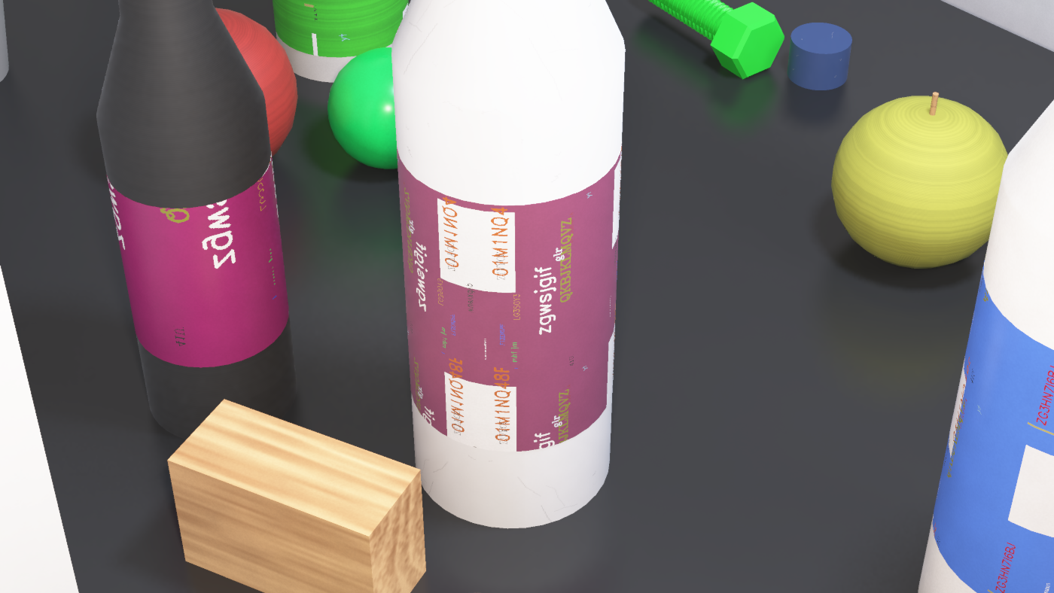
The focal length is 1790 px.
Give the depth of the cylinder at [819, 56] relative to the camera.
Around 89 cm.
What distance is there between the block at [296, 508] and the cylinder at [819, 56]?
Around 41 cm.
Distance of the block at [296, 508] from camera < 20 cm? True or false?
False.
